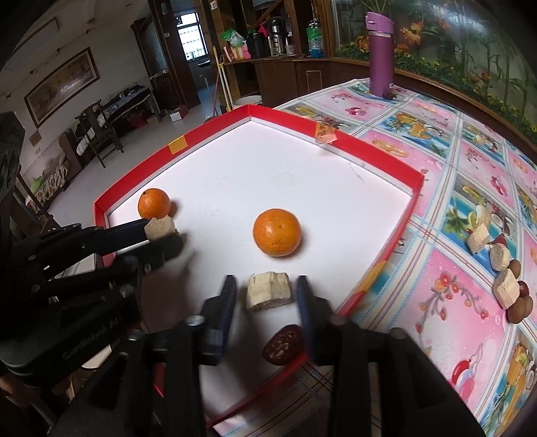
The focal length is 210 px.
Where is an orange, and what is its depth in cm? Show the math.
Position in the image: (277, 231)
Endpoints: (253, 238), (300, 226)
Span in the image = sqrt((300 - 253)**2 + (238 - 226)**2) = 49 px
Real span ~ 3.1 cm
Depth = focal length * real span / span in the image = 210 * 3.1 / 49 = 13.3 cm
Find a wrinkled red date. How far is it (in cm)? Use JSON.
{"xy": [284, 346], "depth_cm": 9.8}
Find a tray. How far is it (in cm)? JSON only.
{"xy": [254, 160], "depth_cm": 22.3}
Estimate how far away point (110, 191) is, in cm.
20.0
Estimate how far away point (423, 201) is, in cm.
16.4
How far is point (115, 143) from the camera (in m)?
2.407
